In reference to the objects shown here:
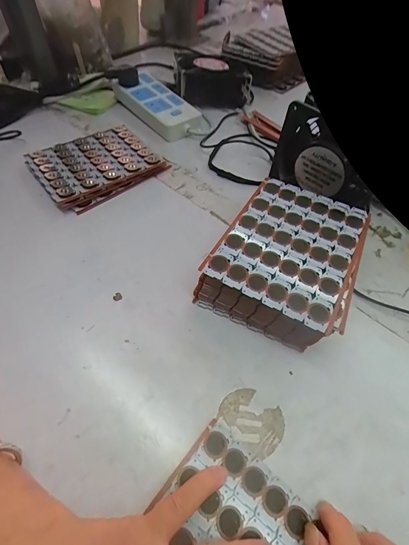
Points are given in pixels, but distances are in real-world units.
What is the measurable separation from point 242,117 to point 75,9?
0.318 m

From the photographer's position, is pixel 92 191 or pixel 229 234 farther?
pixel 92 191

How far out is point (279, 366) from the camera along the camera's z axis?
10.75 inches

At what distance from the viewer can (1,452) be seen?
0.187 metres

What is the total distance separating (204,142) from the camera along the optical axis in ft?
1.488

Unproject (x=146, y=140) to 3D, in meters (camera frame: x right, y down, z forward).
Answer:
(-0.089, -0.203, 0.461)

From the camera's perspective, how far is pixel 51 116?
491mm

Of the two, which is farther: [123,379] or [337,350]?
[337,350]

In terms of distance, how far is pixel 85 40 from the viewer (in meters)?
0.501

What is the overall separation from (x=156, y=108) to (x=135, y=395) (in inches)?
16.53

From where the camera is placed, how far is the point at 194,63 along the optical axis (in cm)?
50.1

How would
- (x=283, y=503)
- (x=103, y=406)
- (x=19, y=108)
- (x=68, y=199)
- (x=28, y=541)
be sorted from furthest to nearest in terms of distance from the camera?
(x=19, y=108) → (x=68, y=199) → (x=103, y=406) → (x=283, y=503) → (x=28, y=541)

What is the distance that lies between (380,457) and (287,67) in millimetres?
625

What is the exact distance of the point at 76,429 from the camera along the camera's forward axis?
232mm

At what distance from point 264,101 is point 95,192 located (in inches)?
15.20

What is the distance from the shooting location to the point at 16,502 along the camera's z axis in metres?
0.172

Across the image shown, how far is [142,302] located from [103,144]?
25.3 cm

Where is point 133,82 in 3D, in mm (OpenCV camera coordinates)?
(-118, -315, 494)

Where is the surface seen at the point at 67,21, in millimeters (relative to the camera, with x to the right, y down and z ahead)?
(-213, -390, 464)

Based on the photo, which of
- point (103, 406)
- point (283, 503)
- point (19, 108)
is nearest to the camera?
point (283, 503)

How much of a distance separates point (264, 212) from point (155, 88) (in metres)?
0.337

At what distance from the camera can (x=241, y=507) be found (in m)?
0.210
